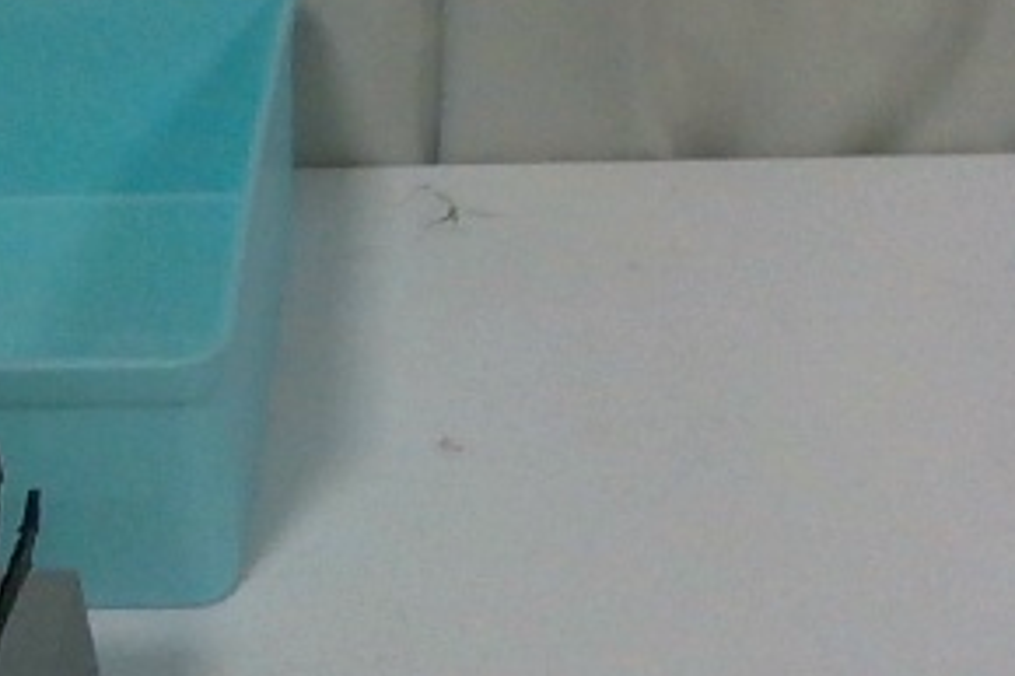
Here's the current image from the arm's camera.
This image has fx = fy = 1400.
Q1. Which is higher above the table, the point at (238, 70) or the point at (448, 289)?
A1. Of the point at (238, 70) and the point at (448, 289), the point at (238, 70) is higher.

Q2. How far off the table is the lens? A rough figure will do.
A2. The lens's height over the table is 13 inches.

